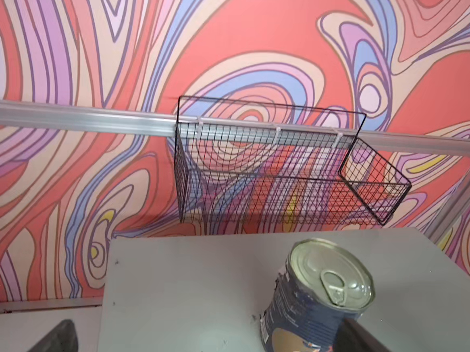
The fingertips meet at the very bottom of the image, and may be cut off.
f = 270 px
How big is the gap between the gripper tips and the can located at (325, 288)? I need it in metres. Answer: 0.168 m
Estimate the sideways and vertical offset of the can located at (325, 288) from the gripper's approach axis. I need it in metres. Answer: 0.102 m right, 0.087 m down
